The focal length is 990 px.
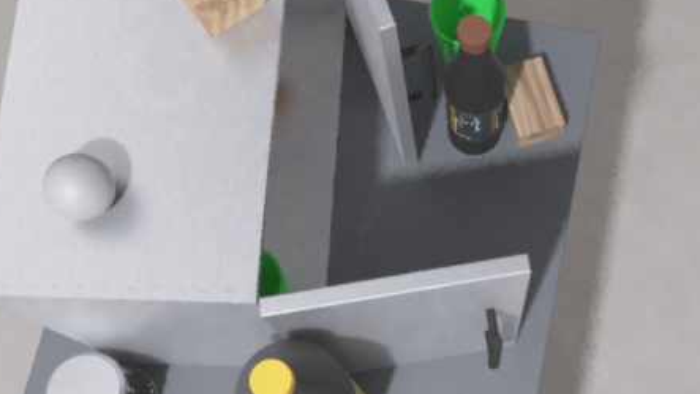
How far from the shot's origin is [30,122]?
0.797 metres

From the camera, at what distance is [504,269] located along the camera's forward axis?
716mm

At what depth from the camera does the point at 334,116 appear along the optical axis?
3.643ft

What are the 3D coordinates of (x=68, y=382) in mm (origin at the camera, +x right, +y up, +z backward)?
(-257, -171, -946)

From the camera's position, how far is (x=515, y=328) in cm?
92.0

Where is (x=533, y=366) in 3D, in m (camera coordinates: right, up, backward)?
(0.189, -0.175, -1.005)

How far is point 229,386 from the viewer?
1.038m

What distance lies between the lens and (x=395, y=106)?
930mm

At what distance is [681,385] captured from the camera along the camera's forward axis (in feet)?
5.460

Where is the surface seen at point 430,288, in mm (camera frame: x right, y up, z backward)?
(59, -67, -720)

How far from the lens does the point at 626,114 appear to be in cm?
183.4

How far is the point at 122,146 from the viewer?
0.782 m
